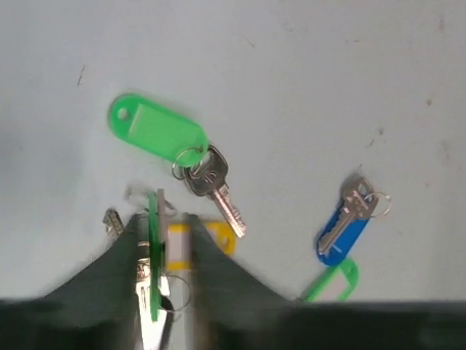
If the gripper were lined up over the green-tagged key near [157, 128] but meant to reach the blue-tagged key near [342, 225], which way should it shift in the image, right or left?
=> right
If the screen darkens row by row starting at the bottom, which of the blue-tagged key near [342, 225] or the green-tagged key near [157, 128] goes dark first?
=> the blue-tagged key
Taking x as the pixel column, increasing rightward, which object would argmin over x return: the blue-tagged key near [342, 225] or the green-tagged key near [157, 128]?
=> the green-tagged key
